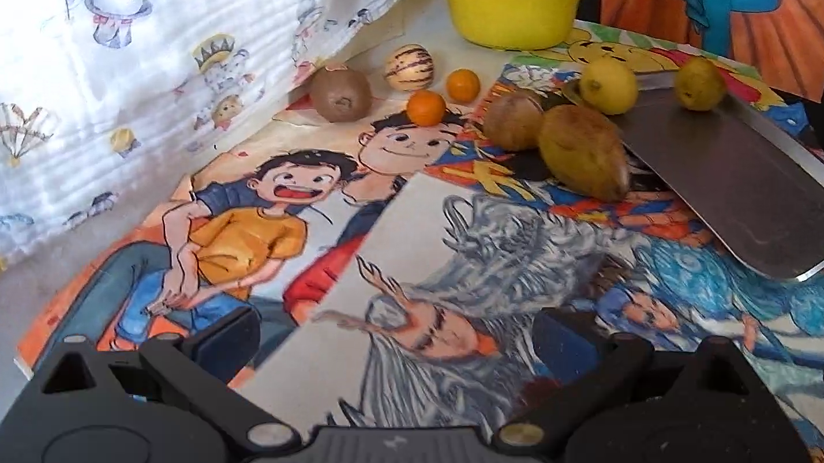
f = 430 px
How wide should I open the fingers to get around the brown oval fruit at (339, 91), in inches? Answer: 2.1
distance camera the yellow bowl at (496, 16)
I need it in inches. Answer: 18.5
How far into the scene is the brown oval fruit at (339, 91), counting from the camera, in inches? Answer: 13.8
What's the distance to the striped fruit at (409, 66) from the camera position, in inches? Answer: 15.7
